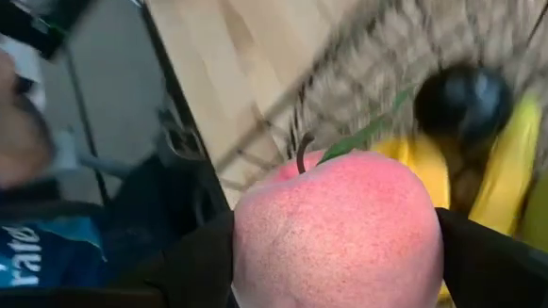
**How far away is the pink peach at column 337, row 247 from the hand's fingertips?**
1.2 inches.

